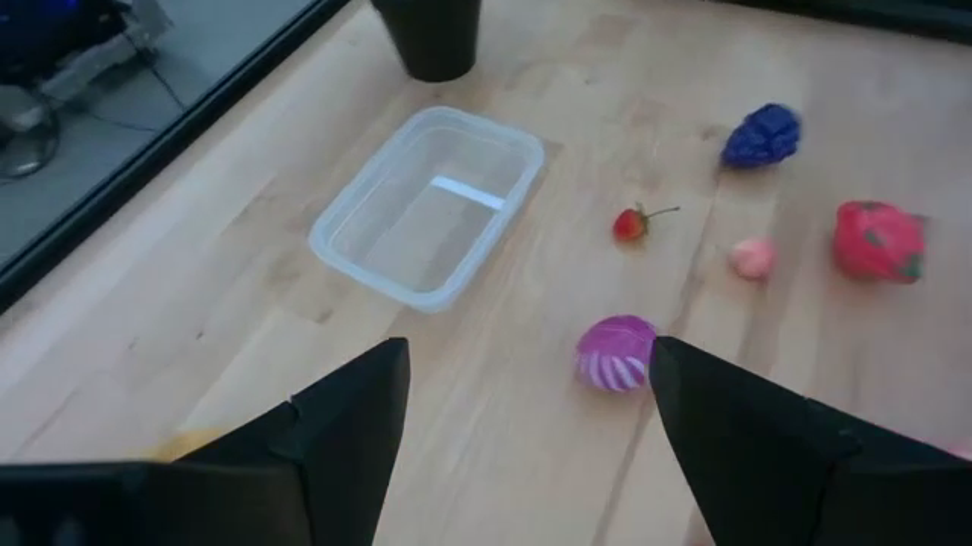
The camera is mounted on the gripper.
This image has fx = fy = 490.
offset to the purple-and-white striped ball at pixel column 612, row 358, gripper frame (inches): right by 2.5; down by 3.7; forward by 6.6
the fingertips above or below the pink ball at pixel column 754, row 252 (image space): below
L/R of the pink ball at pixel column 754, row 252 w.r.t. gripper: right
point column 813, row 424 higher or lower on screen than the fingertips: lower
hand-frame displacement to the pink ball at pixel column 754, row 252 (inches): right by 7.1; down by 1.9; forward by 9.6
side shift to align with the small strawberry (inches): right by 4.0
